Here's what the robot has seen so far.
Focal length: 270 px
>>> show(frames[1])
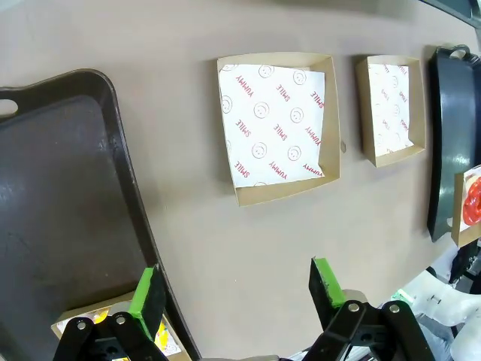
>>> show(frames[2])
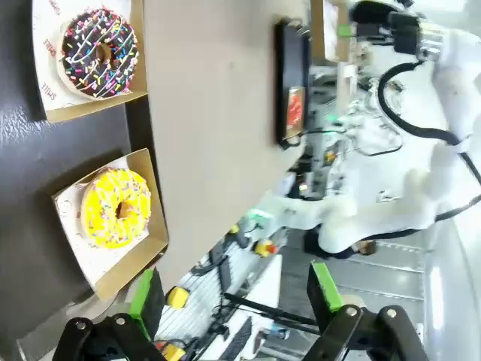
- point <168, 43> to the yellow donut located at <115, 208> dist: 238 millimetres
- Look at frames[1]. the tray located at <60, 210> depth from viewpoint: 231 millimetres
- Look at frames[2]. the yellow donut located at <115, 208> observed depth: 274 millimetres
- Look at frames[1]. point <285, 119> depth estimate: 296 millimetres
